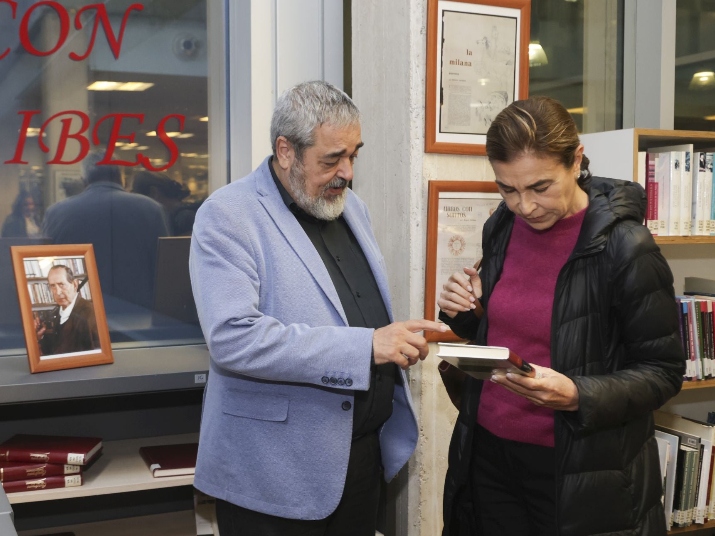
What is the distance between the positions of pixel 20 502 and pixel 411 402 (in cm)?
145

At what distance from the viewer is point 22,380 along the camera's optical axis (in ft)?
7.82

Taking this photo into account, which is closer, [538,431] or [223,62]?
[538,431]

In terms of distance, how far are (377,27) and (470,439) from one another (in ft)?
5.56

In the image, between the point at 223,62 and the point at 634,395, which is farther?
the point at 223,62

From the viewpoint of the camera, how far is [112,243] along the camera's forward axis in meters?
3.07

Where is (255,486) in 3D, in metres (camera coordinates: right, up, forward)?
(-0.25, -0.55, 1.77)

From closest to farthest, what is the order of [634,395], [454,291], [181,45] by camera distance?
1. [634,395]
2. [454,291]
3. [181,45]

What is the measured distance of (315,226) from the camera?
1.96m

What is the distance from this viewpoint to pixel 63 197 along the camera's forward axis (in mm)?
2982

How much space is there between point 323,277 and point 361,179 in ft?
4.03

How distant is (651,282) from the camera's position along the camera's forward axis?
1614mm

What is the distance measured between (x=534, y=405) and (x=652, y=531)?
403 mm

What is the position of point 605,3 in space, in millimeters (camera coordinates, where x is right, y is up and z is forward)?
(1233, 1318, 3507)

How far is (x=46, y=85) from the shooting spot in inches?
117

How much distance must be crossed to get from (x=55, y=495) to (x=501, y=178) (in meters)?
1.82

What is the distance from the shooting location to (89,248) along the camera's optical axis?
9.01ft

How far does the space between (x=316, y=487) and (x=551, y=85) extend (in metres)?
2.40

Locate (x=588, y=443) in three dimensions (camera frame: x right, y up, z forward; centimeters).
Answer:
(54, -41, 165)

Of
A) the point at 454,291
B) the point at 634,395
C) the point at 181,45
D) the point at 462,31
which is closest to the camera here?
the point at 634,395

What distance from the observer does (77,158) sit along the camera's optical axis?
2999 millimetres

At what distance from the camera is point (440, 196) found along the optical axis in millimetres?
2618

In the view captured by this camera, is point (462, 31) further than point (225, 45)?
No
